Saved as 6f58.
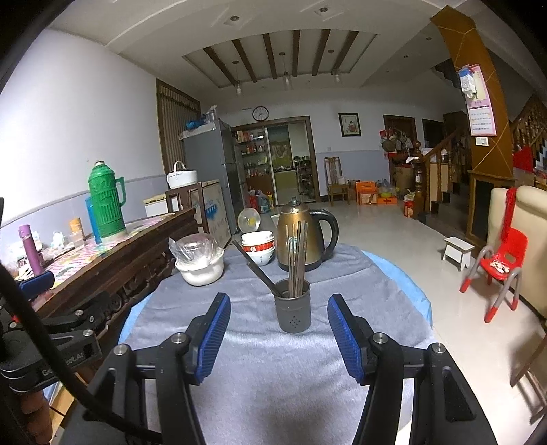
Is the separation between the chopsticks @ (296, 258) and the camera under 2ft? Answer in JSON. {"value": true}
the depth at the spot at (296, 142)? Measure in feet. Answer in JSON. {"value_ft": 15.3}
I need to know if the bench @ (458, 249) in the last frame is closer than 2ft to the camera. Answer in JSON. {"value": false}
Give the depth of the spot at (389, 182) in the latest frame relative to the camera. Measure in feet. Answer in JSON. {"value_ft": 14.6}
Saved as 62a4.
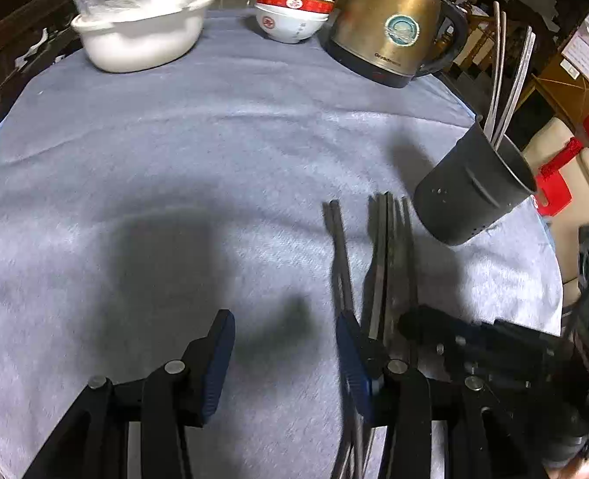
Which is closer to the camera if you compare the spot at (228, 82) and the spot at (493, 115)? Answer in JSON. {"value": "spot at (493, 115)"}
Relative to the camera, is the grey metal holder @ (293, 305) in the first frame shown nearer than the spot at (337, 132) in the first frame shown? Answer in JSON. {"value": true}
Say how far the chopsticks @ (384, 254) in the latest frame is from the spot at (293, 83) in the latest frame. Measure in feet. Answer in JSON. {"value_ft": 0.7}
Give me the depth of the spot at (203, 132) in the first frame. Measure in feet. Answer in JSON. {"value_ft": 8.9}
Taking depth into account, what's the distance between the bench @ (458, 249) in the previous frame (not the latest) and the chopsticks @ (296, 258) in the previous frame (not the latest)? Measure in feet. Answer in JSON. {"value_ft": 6.0}
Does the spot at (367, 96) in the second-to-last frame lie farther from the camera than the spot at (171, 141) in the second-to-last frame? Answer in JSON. {"value": true}
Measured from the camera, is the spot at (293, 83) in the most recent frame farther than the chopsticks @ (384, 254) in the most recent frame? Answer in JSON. {"value": true}
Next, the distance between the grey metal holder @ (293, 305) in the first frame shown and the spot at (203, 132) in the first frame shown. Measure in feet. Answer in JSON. {"value_ft": 10.3}
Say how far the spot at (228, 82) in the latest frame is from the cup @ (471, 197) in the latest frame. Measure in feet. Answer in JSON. {"value_ft": 0.9}
